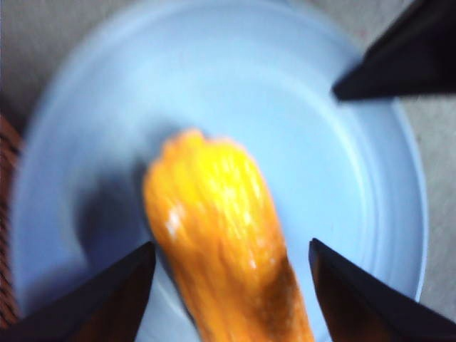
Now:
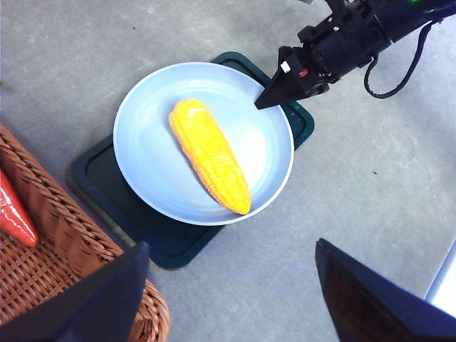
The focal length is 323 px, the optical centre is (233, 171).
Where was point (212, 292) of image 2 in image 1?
hidden
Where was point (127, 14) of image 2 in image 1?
out of view
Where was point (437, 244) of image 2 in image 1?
out of view
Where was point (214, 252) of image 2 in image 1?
hidden
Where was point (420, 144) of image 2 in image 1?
out of view
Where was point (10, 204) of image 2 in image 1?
out of view
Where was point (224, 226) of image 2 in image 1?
hidden
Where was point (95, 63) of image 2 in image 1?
out of view
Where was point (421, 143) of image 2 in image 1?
out of view
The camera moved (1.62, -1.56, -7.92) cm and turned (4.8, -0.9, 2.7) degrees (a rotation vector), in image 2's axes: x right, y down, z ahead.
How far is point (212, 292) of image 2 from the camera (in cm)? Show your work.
Match in image 1: hidden, so can't triangulate
Depth by eye ≈ 33.3 cm
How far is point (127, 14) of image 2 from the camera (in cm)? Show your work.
Match in image 1: out of view, so can't triangulate
Depth by eye ≈ 45.4 cm
